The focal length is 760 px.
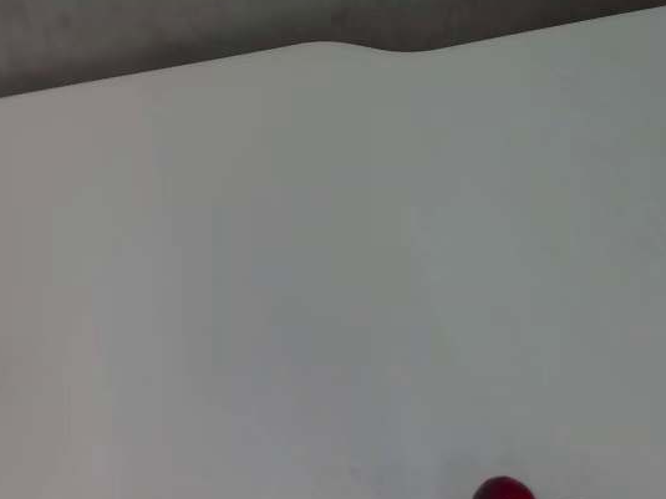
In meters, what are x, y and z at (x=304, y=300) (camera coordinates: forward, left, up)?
(0.329, 0.012, -0.022)

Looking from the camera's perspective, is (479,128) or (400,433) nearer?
(400,433)

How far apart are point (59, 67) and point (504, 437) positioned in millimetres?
277

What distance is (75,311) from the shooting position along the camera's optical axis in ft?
1.07

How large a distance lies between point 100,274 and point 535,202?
201mm

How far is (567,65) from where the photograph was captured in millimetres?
400

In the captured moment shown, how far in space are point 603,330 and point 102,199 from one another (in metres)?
0.23

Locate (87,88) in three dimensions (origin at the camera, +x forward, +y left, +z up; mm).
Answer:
(394, 126, 83)

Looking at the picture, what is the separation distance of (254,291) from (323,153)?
81 millimetres

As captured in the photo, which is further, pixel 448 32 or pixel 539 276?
pixel 448 32

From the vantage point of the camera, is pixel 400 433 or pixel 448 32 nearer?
pixel 400 433

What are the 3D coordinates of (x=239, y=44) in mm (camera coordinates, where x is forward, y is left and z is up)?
(401, 49, 108)

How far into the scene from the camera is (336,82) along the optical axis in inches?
15.46

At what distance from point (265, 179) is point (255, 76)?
0.07 metres

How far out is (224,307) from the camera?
327 millimetres

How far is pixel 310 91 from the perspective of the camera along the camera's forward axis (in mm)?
390

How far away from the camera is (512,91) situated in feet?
1.28

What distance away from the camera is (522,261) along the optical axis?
33.8 centimetres

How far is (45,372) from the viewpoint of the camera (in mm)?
312

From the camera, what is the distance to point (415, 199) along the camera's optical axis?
355 mm

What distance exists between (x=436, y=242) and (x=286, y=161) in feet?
0.27
